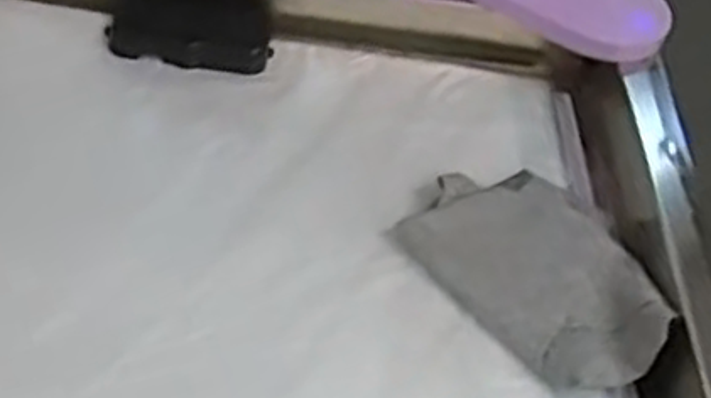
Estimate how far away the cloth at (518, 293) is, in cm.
61.2
